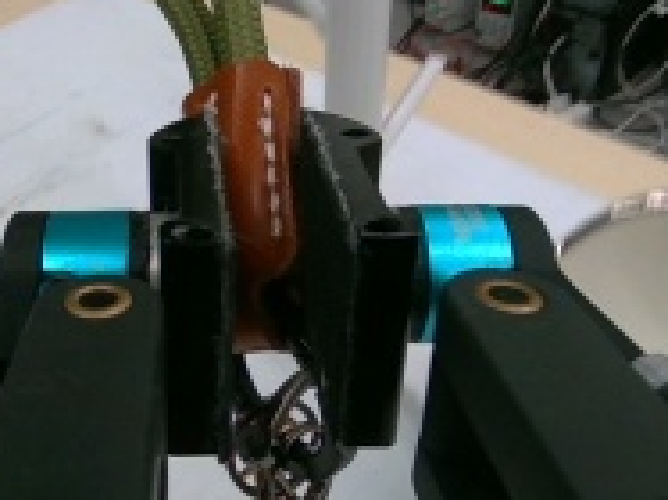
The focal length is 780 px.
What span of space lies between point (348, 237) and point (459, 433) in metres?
0.03

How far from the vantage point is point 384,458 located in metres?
0.29

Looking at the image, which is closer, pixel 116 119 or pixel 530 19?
pixel 116 119

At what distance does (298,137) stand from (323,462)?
47 millimetres

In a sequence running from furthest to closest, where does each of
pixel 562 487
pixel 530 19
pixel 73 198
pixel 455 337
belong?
pixel 530 19 → pixel 73 198 → pixel 455 337 → pixel 562 487

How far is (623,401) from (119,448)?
0.04 m

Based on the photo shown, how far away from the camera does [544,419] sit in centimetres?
6.5

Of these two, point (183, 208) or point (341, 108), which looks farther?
point (341, 108)

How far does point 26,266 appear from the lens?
0.282 ft

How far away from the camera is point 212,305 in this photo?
0.290 ft

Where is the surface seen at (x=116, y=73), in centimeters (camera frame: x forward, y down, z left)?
(49.6, -11.7, 14.4)

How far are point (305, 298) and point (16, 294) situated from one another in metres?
0.04

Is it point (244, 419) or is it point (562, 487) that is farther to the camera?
point (244, 419)

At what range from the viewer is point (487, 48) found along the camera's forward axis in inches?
65.47

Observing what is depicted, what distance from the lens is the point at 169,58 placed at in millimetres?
507

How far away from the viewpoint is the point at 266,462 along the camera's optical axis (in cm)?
10.2

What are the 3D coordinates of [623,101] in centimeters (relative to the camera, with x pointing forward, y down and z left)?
(154.0, -27.6, -52.3)

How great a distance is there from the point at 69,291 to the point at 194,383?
0.02 metres

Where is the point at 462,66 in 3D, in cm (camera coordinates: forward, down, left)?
(162.9, -37.3, -25.2)

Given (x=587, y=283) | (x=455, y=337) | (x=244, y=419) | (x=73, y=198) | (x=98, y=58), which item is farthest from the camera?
(x=98, y=58)

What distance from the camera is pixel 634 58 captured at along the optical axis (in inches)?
60.47

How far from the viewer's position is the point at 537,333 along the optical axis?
0.249ft

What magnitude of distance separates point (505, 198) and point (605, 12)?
1.14m
